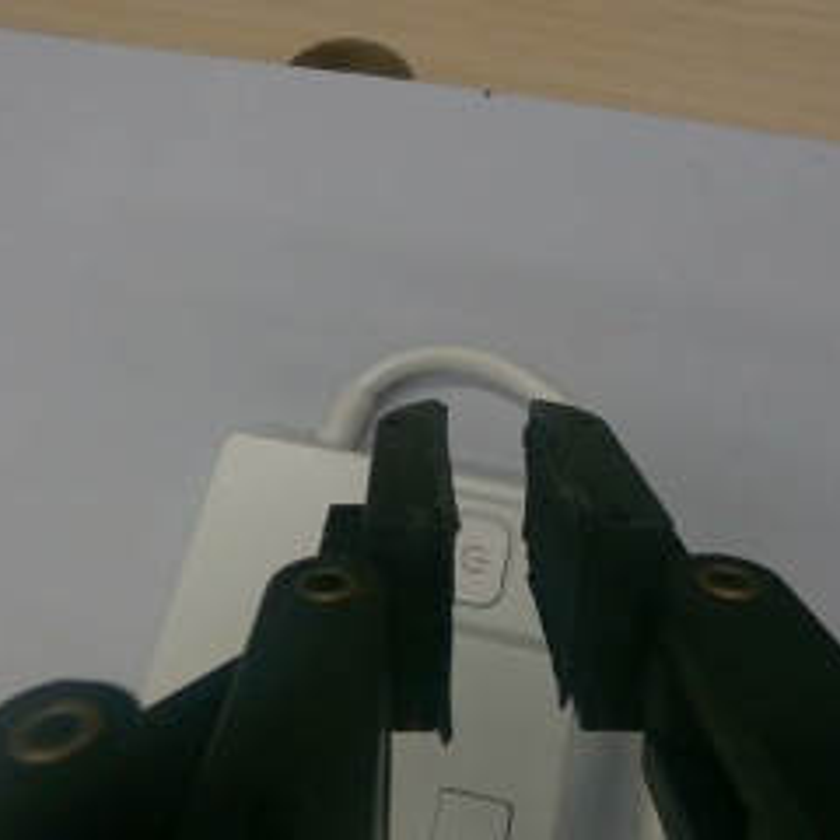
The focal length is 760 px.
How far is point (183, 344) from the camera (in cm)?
20.8
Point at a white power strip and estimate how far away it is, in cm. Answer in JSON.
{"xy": [484, 785], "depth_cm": 14.3}
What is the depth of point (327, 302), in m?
0.211
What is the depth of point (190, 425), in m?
0.199
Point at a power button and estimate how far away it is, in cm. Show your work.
Location: (484, 540)
Edge pixels: (483, 519), (483, 607)
Size in pixels = 607 − 519 = 88 px
Real size ≈ 1.8 cm
Depth = focal length × real size / size in pixels = 760 × 1.8 / 88 = 15.5 cm
